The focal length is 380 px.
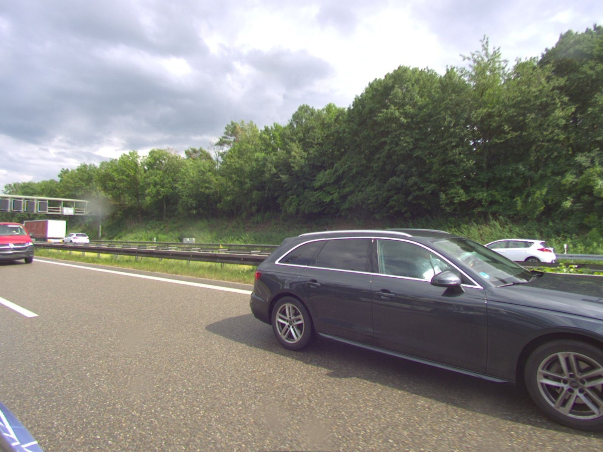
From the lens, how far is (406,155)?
35035 millimetres

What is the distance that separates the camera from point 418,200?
124 feet

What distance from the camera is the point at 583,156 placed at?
28.8m

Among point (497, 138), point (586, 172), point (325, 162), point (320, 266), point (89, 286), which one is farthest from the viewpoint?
point (325, 162)

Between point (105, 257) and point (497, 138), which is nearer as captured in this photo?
point (105, 257)

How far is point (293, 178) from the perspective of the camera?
46.9 meters

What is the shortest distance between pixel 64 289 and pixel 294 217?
40.2 meters

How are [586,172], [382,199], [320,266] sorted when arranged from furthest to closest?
[382,199], [586,172], [320,266]

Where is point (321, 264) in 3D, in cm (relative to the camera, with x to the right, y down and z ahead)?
(28, 53, 534)

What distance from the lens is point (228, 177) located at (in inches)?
2303

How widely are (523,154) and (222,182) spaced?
3924 cm

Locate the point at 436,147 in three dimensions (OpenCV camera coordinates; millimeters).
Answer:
(12085, -6839, 33783)

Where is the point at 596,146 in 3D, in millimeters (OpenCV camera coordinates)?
(23061, -6031, 29707)

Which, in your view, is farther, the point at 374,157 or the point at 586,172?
the point at 374,157

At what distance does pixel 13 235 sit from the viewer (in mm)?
18620

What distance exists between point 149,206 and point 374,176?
52490 millimetres

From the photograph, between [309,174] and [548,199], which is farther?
[309,174]

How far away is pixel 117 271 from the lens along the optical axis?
47.0 ft

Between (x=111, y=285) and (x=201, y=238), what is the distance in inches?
1799

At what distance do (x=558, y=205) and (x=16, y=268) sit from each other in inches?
1373

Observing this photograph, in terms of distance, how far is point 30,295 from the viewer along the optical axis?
868cm

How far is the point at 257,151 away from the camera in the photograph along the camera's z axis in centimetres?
5808

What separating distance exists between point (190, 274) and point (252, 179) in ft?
139
